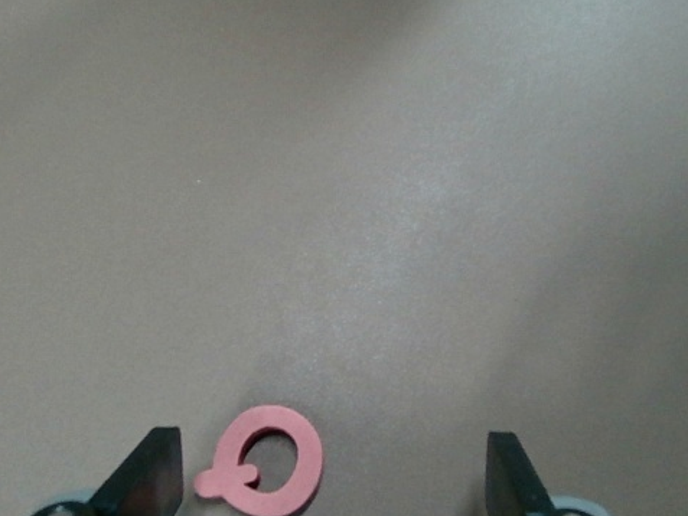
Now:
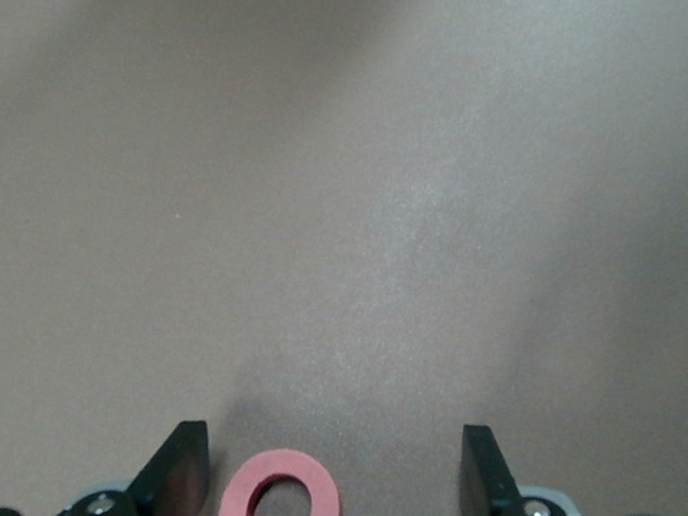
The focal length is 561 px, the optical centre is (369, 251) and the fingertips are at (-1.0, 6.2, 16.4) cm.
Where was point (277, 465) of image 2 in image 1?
[270, 419]
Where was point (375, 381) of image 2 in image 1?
[365, 355]
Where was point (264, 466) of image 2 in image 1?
[258, 418]
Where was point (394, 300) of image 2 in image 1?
[391, 284]
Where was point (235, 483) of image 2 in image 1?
[231, 430]
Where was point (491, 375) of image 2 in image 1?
[470, 362]
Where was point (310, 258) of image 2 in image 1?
[318, 236]
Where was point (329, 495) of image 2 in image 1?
[314, 450]
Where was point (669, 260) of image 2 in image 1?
[643, 278]
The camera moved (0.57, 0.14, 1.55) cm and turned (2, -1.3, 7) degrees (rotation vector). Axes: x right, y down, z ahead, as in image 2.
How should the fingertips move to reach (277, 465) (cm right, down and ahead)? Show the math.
Same point in image 1: (270, 419)
Lens distortion: small
Corrected for the turn = (270, 419) rotated by (-2, 1.3, -7) degrees = (305, 450)
Parallax in x = 305 - 277 = 28 px
Pixels from centre = 305 - 369 = -64 px
Depth = (focal length × move right - pixels from centre × move ahead) / parallax = (561 × 0.57 - (-64) × 1.55) / 28 = (319.77 - (-99.2)) / 28 = 418.97 / 28 = 15.0 cm
Right of the camera = (x - centre x) × depth / focal length = (277 - 369) × 15.0 / 561 = -2.5 cm
Down from the camera = (y - centre y) × depth / focal length = (465 - 251) × 15.0 / 561 = 5.7 cm
Offset = (right, down, depth) - fingertips = (-2.5, 5.7, 15.0) - (-1.0, 6.2, 16.4) = (-1.5, -0.5, -1.4) cm
Would closing now pinch that exact spot? yes
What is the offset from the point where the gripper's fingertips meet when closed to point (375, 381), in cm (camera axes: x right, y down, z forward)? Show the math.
Same point in image 1: (365, 355)
Lens distortion: small
Corrected for the turn = (365, 355) rotated by (-2, 1.3, -7) degrees = (392, 374)
Parallax in x = 392 - 375 = 17 px
Pixels from centre = 392 - 369 = 23 px
Depth = (focal length × move right - pixels from centre × move ahead) / parallax = (561 × 0.57 - 23 × 1.55) / 17 = (319.77 - 35.65) / 17 = 284.12 / 17 = 16.7 cm
Right of the camera = (x - centre x) × depth / focal length = (375 - 369) × 16.7 / 561 = 0.2 cm
Down from the camera = (y - centre y) × depth / focal length = (381 - 251) × 16.7 / 561 = 3.9 cm
Offset = (right, down, depth) - fingertips = (0.2, 3.9, 16.7) - (-1.0, 6.2, 16.4) = (1.2, -2.3, 0.3) cm
Would closing now pinch that exact spot? no
